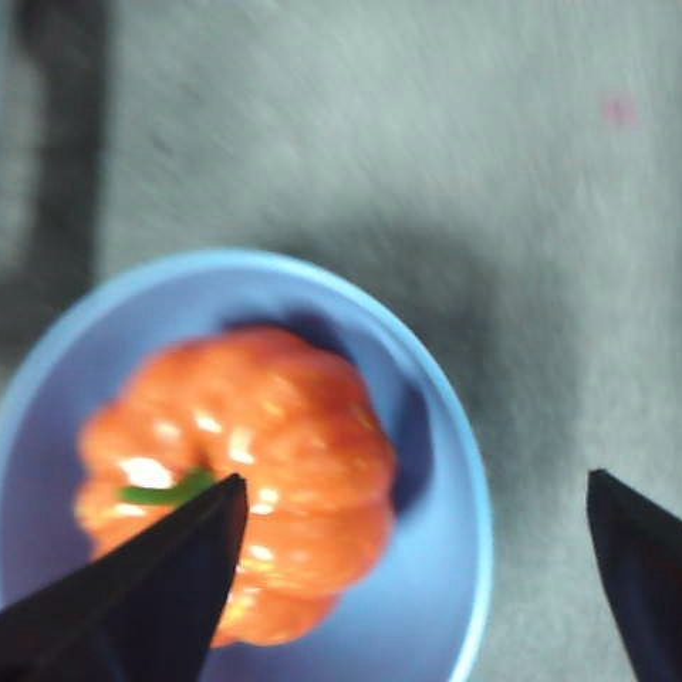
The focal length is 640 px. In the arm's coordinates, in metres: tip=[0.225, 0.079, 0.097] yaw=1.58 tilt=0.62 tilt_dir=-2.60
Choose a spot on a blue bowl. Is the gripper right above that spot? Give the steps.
Blue bowl: pixel (408, 624)
Where the gripper would land: (467, 481)
Offset right in the picture ≈ -0.020 m
Offset up in the picture ≈ -0.040 m
Picture right, in the arm's axes = (cos(yaw), sin(yaw)) = (cos(1.58), sin(1.58)) = (-0.009, 1.000)
Picture up, in the arm's axes = (-sin(yaw), cos(yaw)) = (-1.000, -0.009)
Move = offset right × picture right + offset up × picture up = -0.020 × (-0.009, 1.000) + (-0.040) × (-1.000, -0.009) = (0.040, -0.020) m
Target = tip + move = (0.225, 0.079) + (0.040, -0.020) = (0.265, 0.059) m
Length of the move = √(0.040² + (-0.020)²) = 0.045 m
Lined up (within 0.02 m)? 0.045 ≥ 0.02, so no
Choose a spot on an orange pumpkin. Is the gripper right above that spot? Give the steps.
Orange pumpkin: pixel (263, 405)
Where the gripper would land: (467, 481)
Offset right in the picture ≈ -0.043 m
Offset up in the picture ≈ 0.017 m
Picture right, in the arm's axes = (cos(yaw), sin(yaw)) = (cos(1.58), sin(1.58)) = (-0.009, 1.000)
Picture up, in the arm's axes = (-sin(yaw), cos(yaw)) = (-1.000, -0.009)
Move = offset right × picture right + offset up × picture up = -0.043 × (-0.009, 1.000) + 0.017 × (-1.000, -0.009) = (-0.017, -0.043) m
Target = tip + move = (0.225, 0.079) + (-0.017, -0.043) = (0.208, 0.036) m
Length of the move = √((-0.017)² + (-0.043)²) = 0.046 m
Lined up (within 0.02 m)? 0.046 ≥ 0.02, so no
